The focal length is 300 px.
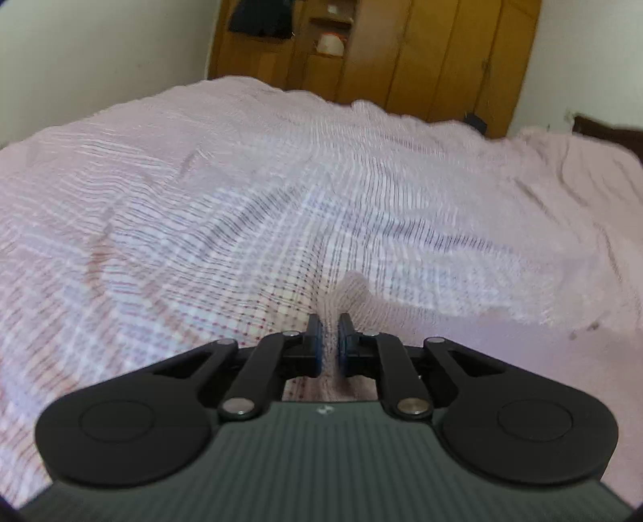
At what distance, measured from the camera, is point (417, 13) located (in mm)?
2117

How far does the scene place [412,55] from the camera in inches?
93.86

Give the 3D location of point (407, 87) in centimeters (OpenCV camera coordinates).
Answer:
(80.3, -175.5, 258.8)

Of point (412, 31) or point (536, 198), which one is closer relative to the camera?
point (536, 198)

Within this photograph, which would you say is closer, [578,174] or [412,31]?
[578,174]

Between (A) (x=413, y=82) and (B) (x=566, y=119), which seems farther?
(A) (x=413, y=82)

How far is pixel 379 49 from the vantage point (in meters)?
2.391

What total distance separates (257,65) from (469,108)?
249.4 centimetres

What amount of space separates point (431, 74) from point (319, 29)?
1.389 metres

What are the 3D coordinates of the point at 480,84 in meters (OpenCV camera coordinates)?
(1.625, -1.883, 2.475)

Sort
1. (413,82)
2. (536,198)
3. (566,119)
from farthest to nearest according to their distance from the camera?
(413,82)
(566,119)
(536,198)

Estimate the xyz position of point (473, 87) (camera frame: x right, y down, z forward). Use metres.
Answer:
(1.540, -1.842, 2.505)

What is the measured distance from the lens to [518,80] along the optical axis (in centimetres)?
236.9

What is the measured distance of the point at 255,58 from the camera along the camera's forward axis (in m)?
2.942

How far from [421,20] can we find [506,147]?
6.425ft

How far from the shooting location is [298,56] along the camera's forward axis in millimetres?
2911

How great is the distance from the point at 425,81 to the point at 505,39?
3.825 feet

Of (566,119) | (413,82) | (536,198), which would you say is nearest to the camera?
(536,198)

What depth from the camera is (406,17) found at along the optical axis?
2.157 metres

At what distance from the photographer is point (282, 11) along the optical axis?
2.529 m

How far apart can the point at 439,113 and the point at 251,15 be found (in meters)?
2.459

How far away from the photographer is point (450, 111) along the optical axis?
268.6cm

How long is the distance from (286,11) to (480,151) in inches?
116.72
